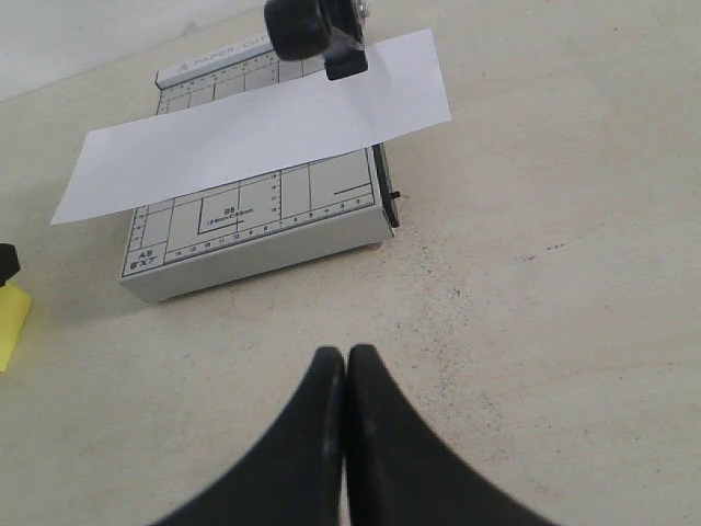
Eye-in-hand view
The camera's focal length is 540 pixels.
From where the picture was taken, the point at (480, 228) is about 328mm away.
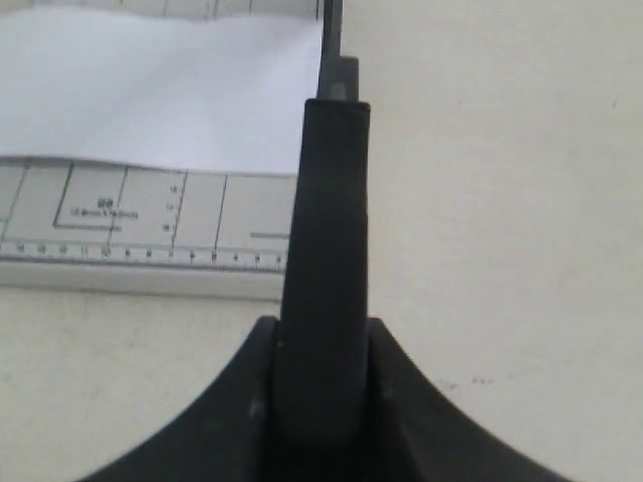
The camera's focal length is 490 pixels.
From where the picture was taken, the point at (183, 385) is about 244mm away.
